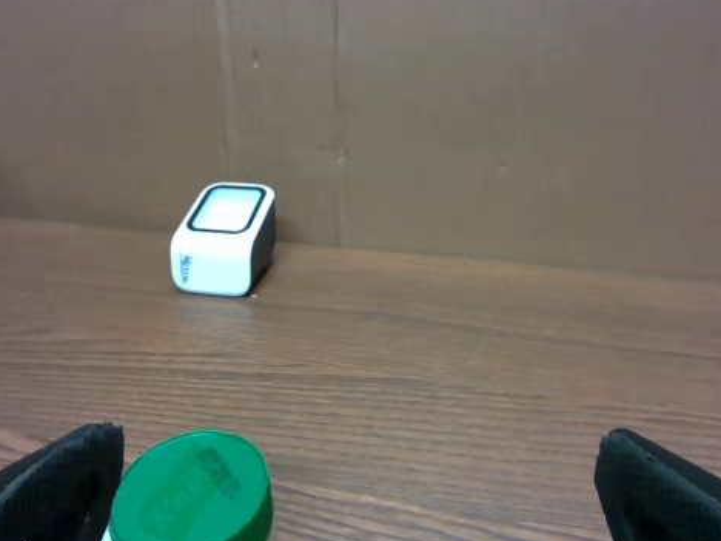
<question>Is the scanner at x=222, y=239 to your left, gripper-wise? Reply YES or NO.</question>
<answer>YES.</answer>
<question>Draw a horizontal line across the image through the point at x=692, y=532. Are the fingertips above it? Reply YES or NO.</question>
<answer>YES.</answer>
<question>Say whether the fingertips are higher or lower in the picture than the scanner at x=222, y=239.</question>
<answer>Lower.</answer>
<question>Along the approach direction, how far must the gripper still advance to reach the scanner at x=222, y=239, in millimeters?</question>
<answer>Roughly 407mm.</answer>
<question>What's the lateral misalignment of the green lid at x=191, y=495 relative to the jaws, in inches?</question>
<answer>2.8in left.</answer>
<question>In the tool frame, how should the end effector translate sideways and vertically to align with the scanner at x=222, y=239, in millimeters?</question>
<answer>145mm left and 114mm down.</answer>
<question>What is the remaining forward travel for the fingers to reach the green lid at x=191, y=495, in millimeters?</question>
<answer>Roughly 77mm.</answer>
